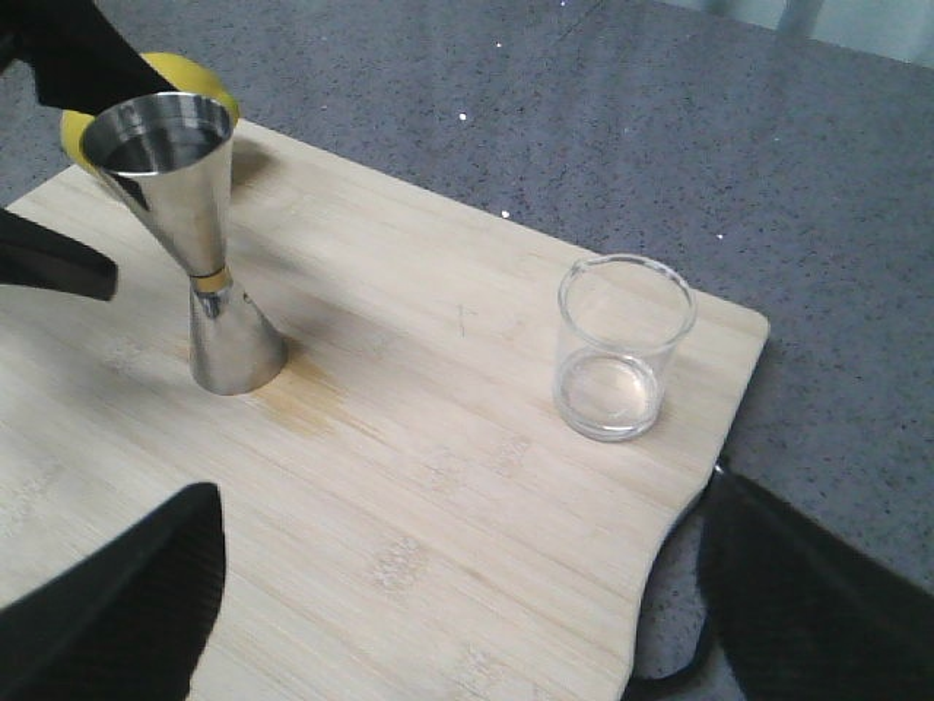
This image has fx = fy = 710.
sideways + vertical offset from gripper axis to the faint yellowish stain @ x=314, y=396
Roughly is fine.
left 65 mm / down 60 mm

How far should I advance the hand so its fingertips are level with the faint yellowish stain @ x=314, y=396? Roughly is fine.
177 mm

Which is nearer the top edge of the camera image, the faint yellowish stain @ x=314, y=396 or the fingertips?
the faint yellowish stain @ x=314, y=396

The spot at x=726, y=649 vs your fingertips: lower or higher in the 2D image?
lower

